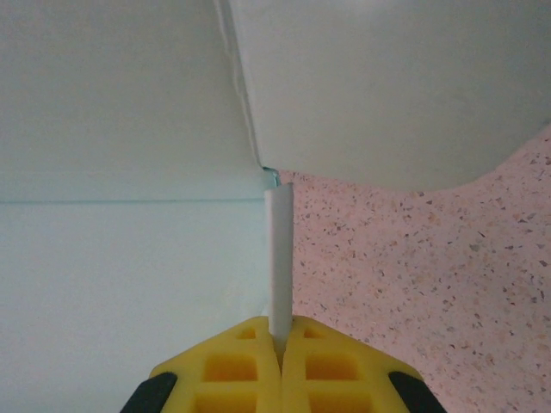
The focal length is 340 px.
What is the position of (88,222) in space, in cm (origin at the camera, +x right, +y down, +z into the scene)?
(-7.0, 0.5, 12.4)

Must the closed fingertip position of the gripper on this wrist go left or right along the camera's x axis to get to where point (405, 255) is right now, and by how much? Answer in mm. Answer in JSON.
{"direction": "right", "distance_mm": 72}

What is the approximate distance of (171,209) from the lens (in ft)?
0.40

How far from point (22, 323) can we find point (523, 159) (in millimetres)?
219

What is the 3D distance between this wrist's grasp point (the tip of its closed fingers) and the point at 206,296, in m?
0.04

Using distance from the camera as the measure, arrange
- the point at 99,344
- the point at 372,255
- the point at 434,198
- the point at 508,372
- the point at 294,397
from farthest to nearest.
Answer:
the point at 372,255, the point at 434,198, the point at 508,372, the point at 99,344, the point at 294,397

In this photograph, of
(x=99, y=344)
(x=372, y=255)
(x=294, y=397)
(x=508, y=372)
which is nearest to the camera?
(x=294, y=397)

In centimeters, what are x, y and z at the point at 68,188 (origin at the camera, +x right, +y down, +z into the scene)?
(-7.6, -0.8, 12.1)

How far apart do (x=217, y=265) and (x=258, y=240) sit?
0.02 m

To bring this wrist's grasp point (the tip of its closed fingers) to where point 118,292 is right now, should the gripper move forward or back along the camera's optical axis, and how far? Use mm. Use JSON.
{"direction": "forward", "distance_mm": 29}

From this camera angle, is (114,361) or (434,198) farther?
(434,198)

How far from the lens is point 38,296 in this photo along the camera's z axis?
123 millimetres

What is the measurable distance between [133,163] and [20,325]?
2.93 inches

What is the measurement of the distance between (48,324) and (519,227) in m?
0.20

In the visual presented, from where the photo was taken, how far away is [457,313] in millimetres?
168

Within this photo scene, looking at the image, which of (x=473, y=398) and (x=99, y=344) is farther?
(x=473, y=398)

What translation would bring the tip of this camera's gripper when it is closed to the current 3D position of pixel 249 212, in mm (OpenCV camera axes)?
(-11, -34, 25)

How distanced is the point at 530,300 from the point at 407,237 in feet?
0.21

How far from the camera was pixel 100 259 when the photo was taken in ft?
0.40

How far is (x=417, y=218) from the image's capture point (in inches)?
7.39

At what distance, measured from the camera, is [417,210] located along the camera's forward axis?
7.43 inches

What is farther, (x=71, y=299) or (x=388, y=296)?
(x=388, y=296)

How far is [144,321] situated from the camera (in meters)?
0.12

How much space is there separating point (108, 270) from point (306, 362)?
0.09 m

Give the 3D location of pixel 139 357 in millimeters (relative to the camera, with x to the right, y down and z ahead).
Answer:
(-50, 54, 121)

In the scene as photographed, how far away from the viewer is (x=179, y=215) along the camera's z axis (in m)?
0.12

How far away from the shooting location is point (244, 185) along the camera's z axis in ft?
0.38
